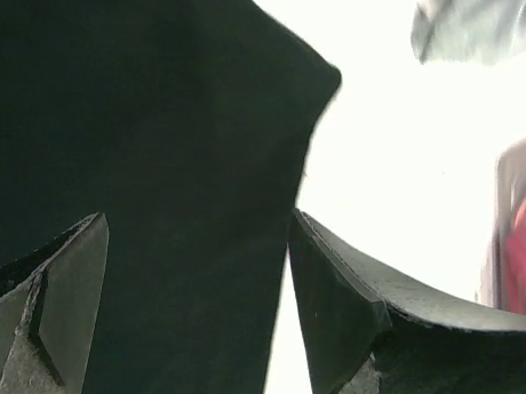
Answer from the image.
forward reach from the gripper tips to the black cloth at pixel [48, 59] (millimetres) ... 76
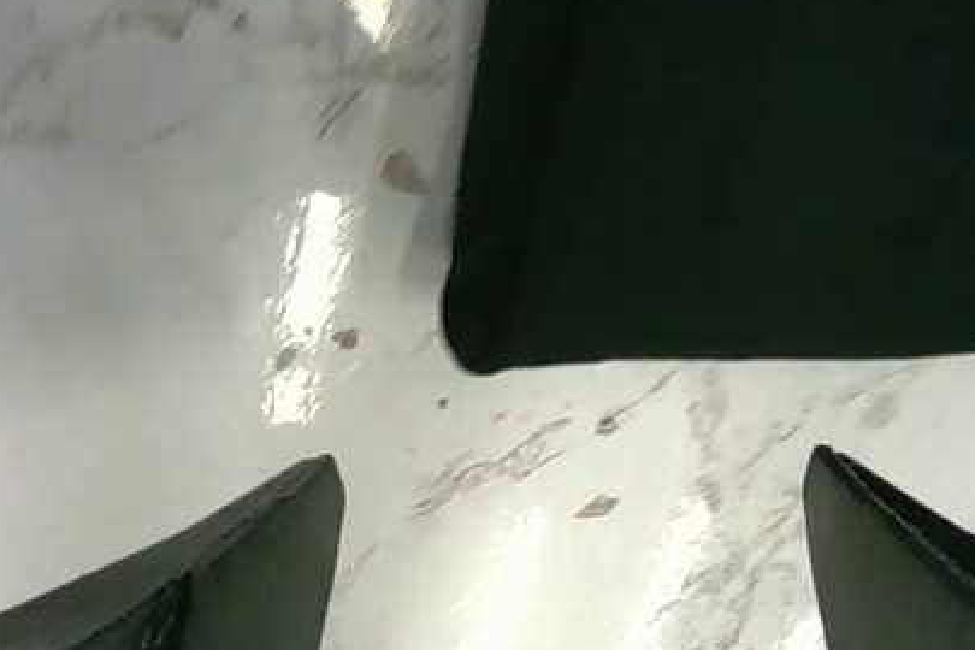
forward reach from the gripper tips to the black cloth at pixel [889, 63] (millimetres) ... 93
